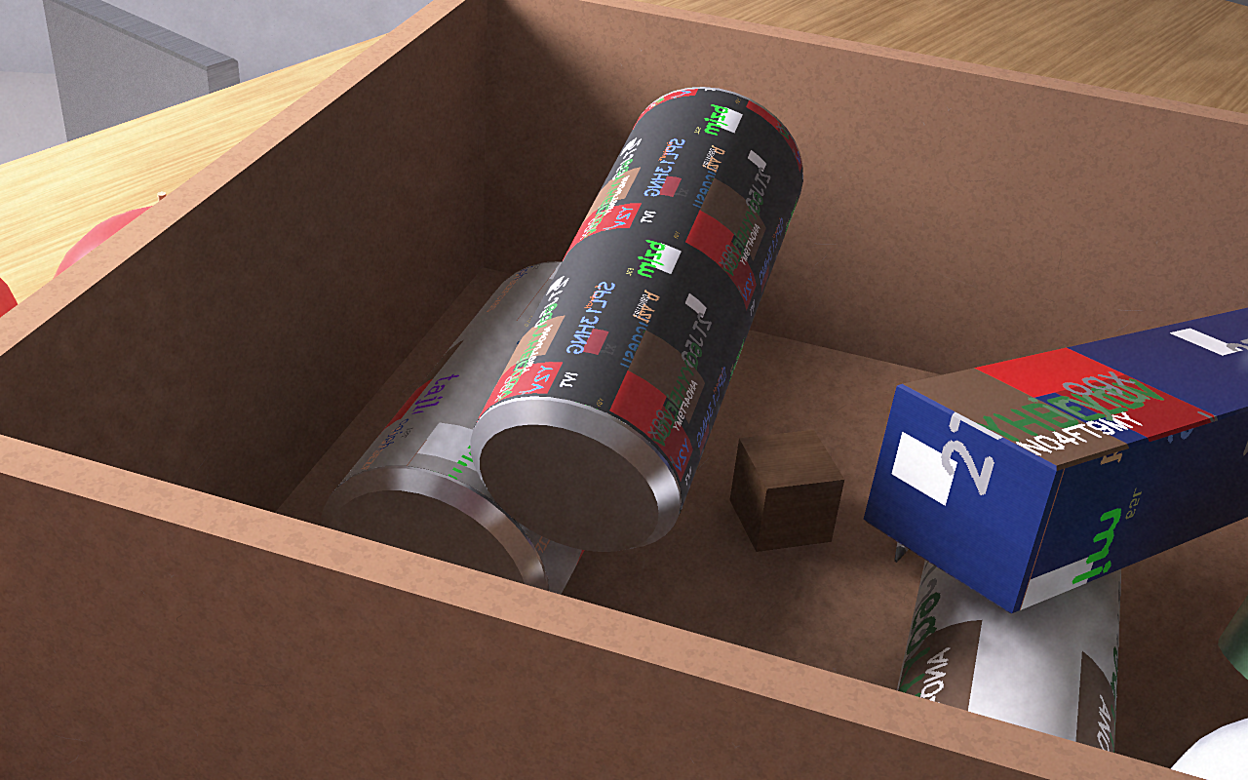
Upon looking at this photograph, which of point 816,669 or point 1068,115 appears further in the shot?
point 1068,115

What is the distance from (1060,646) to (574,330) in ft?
0.46

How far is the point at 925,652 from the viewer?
1.115 ft

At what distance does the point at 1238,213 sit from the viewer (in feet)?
1.47

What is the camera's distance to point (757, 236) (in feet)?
1.20

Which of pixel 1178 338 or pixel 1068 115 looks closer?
pixel 1178 338

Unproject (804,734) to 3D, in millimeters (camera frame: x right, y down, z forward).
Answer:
(30, 57, 225)

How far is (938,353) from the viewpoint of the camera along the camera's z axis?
0.51 metres

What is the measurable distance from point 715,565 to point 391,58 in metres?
0.19

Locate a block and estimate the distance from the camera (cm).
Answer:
(786, 489), 41.5 cm

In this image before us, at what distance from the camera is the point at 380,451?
1.173 ft

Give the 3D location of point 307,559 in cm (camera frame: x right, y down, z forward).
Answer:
(-5.6, 3.0, 24.2)

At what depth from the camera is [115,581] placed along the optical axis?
0.26m

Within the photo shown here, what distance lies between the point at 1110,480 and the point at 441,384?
177 mm

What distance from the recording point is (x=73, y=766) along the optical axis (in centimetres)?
30.2

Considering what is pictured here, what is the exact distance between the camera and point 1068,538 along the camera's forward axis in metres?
0.31

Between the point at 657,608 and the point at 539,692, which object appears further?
the point at 657,608

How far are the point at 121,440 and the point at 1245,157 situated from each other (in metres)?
0.35
